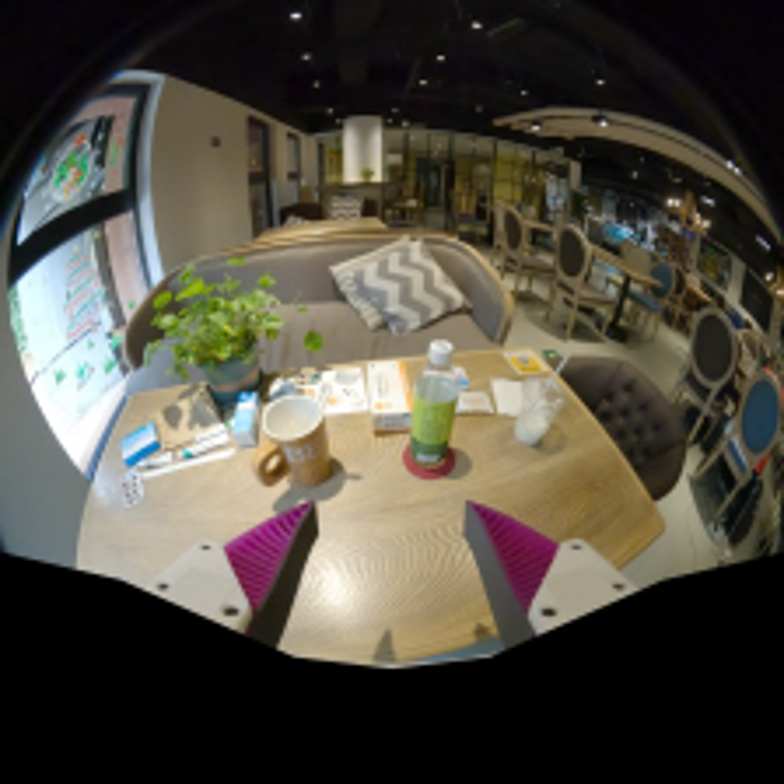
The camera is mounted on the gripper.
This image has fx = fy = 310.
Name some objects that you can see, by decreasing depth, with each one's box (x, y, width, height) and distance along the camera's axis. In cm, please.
1. gray chevron pillow: [329, 196, 35, 24]; 333.6 cm
2. wooden dining chair: [504, 206, 52, 88]; 254.1 cm
3. wooden dining chair: [546, 224, 70, 116]; 208.4 cm
4. gray sofa: [126, 231, 388, 165]; 140.1 cm
5. gray chevron pillow: [354, 242, 115, 94]; 129.0 cm
6. gray tufted armchair: [564, 357, 122, 143]; 77.2 cm
7. white and orange box: [368, 360, 45, 74]; 57.5 cm
8. blue and white box: [231, 392, 28, 56]; 53.3 cm
9. red round coaster: [402, 444, 53, 36]; 50.0 cm
10. clear glass cup: [514, 378, 50, 66]; 48.9 cm
11. green potted plant: [144, 262, 140, 144]; 47.8 cm
12. green plastic bottle: [410, 340, 48, 129]; 40.9 cm
13. brown ceramic mug: [256, 396, 76, 90]; 38.0 cm

